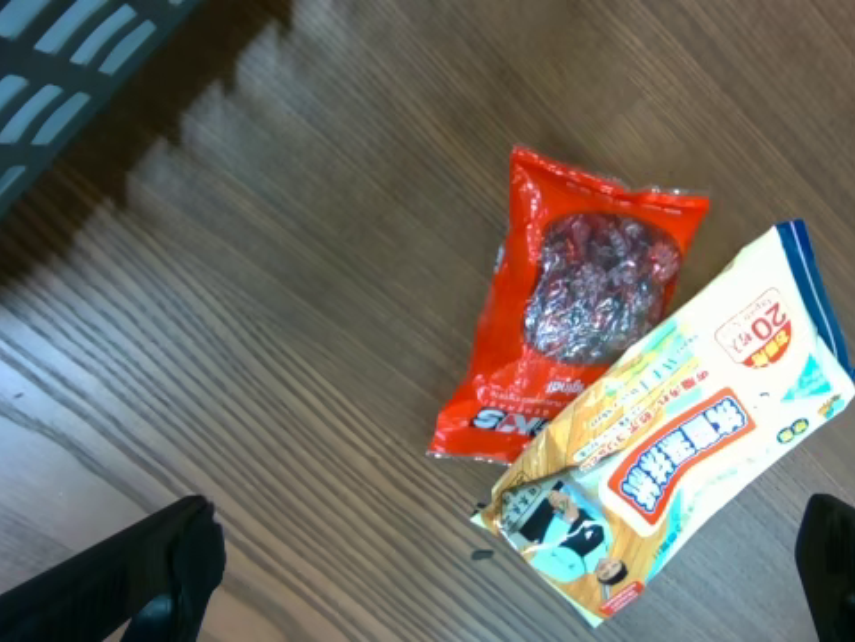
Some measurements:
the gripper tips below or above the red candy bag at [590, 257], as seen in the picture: below
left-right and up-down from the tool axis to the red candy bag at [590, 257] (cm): 3.8 to the right / 2.2 down
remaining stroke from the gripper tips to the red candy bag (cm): 19.1
